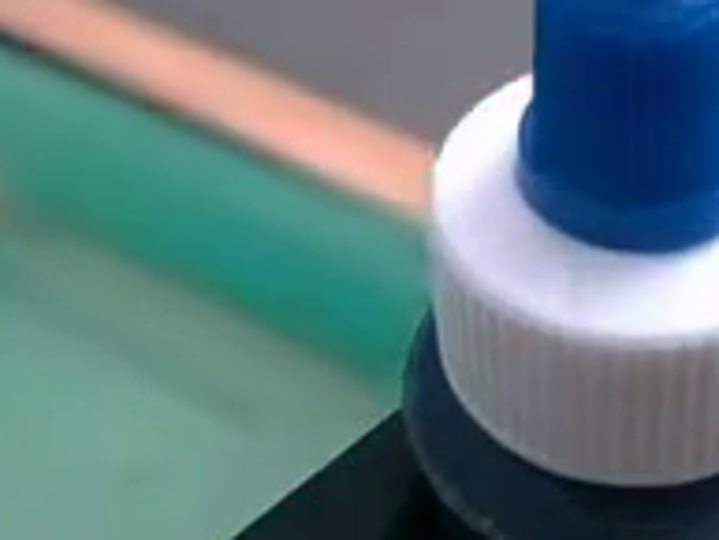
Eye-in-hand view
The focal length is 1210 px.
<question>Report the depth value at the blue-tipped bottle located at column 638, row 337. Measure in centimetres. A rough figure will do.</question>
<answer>7 centimetres</answer>
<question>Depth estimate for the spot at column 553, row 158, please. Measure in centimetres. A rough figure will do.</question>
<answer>7 centimetres</answer>
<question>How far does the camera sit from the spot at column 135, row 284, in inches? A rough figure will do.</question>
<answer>11 inches</answer>
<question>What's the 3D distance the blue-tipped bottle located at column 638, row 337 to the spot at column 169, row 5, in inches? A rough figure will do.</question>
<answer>60 inches</answer>
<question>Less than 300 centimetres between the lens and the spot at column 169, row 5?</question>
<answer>Yes</answer>
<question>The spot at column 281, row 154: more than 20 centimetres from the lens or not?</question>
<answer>Yes</answer>
